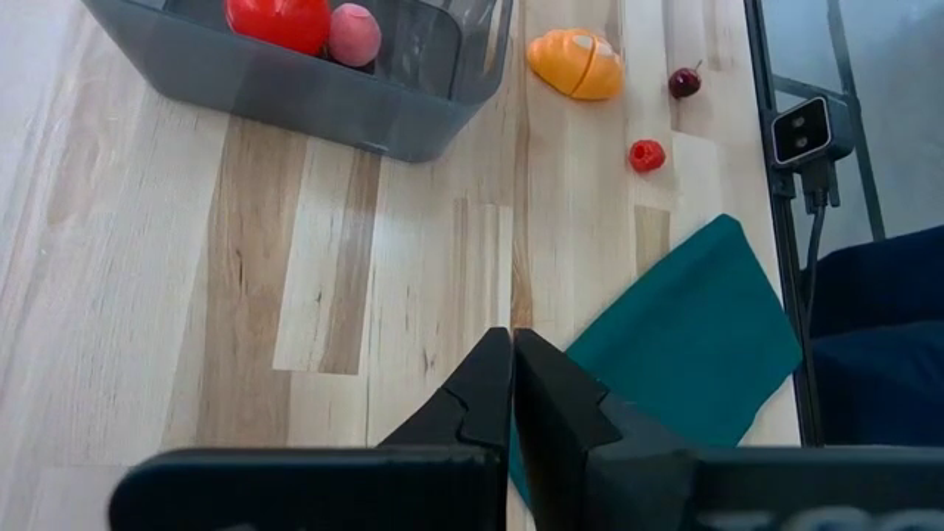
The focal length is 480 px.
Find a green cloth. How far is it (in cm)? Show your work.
Location: (689, 348)
Edge pixels: (642, 277), (764, 399)
Size in the image = √((764 - 642)² + (399 - 277)²) = 173 px
Actual size ≈ 12.3 cm
Distance from the camera = focal length × actual size / size in the image = 480 × 12.3 / 173 = 34.1 cm
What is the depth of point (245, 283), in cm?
25.4
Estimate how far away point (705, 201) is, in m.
0.37
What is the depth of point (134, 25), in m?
0.21
